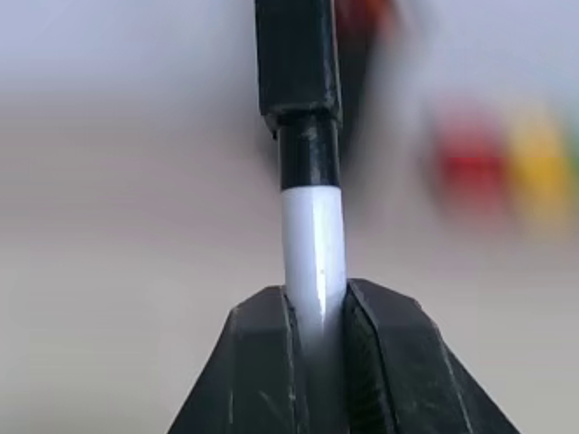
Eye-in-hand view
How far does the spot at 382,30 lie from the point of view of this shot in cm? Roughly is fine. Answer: 39 cm
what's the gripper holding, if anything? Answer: it's holding a thin, shiny rod-shaped thing that's white and black.
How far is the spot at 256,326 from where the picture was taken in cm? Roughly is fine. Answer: 8 cm
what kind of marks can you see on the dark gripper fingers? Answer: they have light scratches and scuffs on them.
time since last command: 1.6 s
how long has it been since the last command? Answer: 1.6 s
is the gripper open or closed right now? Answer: mostly closed
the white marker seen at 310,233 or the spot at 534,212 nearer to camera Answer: The white marker seen at 310,233
